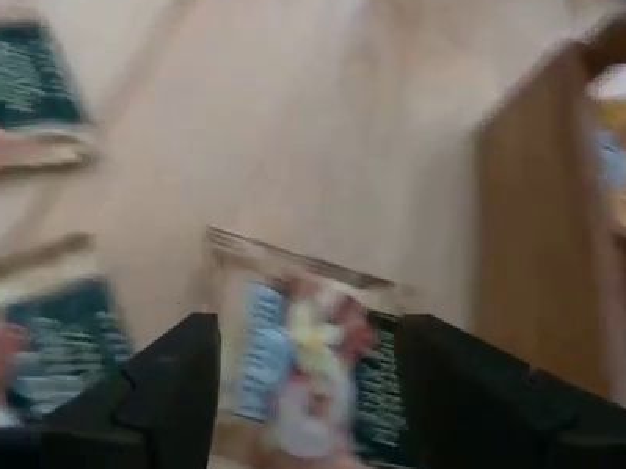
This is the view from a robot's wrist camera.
the dark label at pixel (13, 71) lateral displacement = left: 82 mm
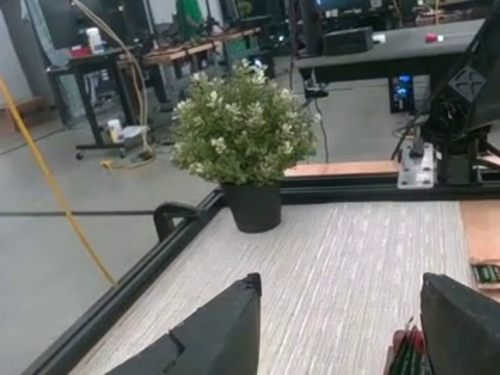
the potted plant at pixel (245, 135) lateral displacement = left: 69 mm
